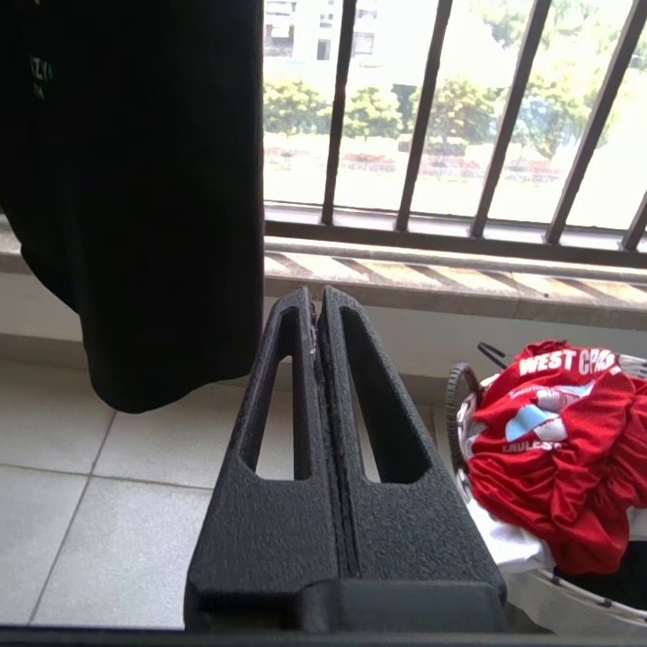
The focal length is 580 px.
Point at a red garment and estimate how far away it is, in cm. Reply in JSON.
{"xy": [583, 447], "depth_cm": 53.2}
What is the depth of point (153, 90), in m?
0.313
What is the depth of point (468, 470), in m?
0.612
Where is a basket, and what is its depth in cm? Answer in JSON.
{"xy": [560, 605], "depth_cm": 53.9}
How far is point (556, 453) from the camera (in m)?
0.550
